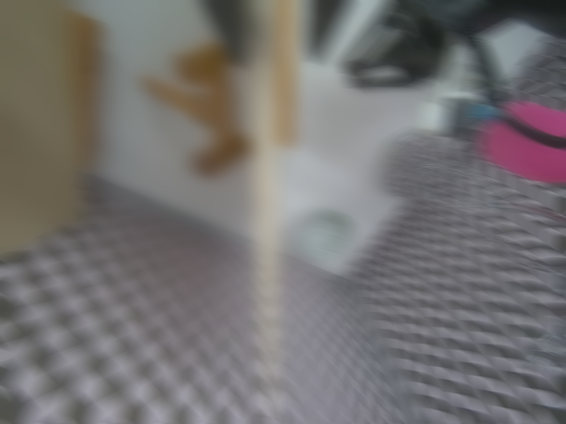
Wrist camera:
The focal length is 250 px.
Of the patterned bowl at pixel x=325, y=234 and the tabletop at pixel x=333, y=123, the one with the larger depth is the patterned bowl.
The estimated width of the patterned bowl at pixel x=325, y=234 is 123 mm.
